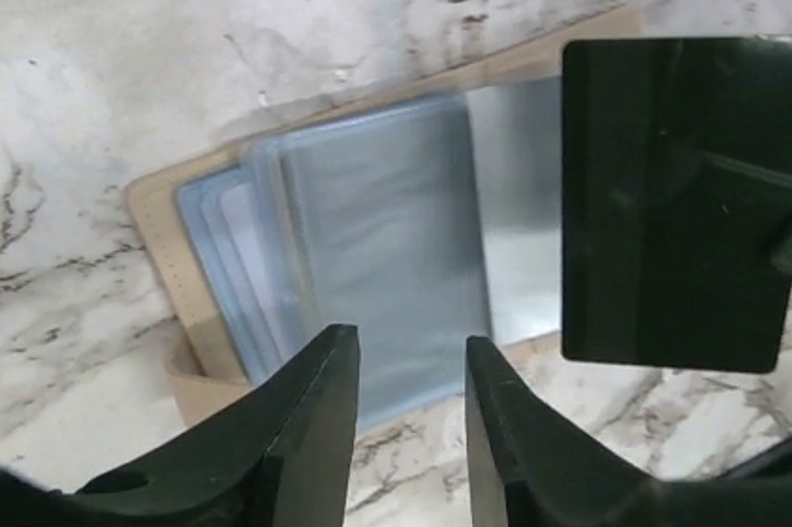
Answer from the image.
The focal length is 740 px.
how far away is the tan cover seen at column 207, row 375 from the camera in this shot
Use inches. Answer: 8.0 inches.
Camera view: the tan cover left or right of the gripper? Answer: Left.
